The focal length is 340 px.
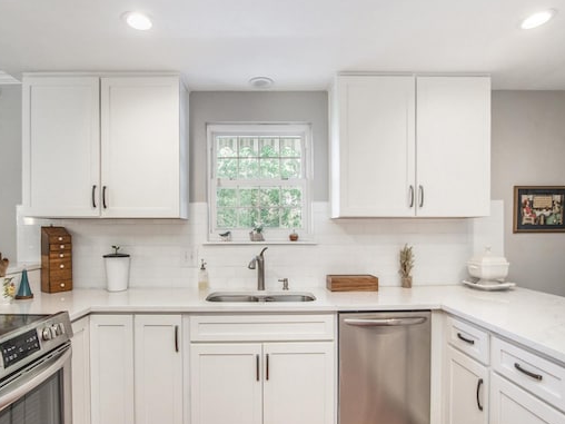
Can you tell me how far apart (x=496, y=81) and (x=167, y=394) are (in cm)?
306

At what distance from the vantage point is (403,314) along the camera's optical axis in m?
2.03

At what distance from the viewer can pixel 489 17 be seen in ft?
5.82

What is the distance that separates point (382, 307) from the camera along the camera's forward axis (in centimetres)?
201

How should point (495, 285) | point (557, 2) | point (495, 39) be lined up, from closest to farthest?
point (557, 2)
point (495, 39)
point (495, 285)

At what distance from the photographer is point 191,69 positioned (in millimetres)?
2275

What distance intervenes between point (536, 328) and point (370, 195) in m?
1.16

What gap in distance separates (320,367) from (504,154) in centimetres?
215

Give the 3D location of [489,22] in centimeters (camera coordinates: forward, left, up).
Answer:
(182, -105, 95)

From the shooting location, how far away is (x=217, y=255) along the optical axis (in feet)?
8.53

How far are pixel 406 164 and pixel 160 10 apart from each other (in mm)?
1714

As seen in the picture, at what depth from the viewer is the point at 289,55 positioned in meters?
2.11

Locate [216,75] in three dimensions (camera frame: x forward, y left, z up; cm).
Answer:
(237, 46, 93)

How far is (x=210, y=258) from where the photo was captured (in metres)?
2.60

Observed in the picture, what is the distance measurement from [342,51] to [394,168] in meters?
0.82

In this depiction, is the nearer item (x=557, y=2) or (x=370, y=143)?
(x=557, y=2)

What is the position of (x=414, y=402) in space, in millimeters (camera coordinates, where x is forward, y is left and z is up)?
(2007, -769, -1116)

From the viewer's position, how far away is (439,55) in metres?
2.16

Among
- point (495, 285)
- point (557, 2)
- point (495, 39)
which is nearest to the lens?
point (557, 2)

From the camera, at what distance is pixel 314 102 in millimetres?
2720

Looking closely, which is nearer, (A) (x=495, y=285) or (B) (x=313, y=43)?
(B) (x=313, y=43)

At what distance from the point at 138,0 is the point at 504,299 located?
257cm
